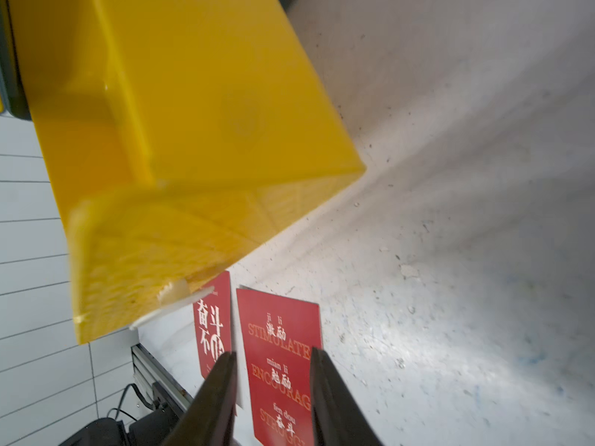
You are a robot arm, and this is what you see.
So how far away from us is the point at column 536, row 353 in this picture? About 0.106 metres.
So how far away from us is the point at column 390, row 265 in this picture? About 0.141 metres.
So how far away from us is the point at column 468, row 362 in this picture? About 0.120 metres.
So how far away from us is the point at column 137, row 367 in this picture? About 0.566 metres.
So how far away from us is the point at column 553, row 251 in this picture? About 0.101 metres.
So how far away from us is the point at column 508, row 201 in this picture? About 0.108 metres.
